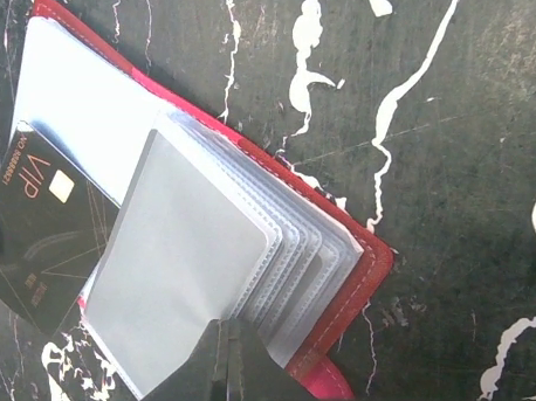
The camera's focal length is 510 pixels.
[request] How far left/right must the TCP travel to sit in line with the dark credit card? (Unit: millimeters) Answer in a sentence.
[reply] Compared with the fingertips, the dark credit card sits off to the side by 64 millimetres to the left.
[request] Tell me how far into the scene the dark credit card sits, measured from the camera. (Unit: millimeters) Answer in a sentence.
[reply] Measured from the camera, the dark credit card is 199 millimetres away.
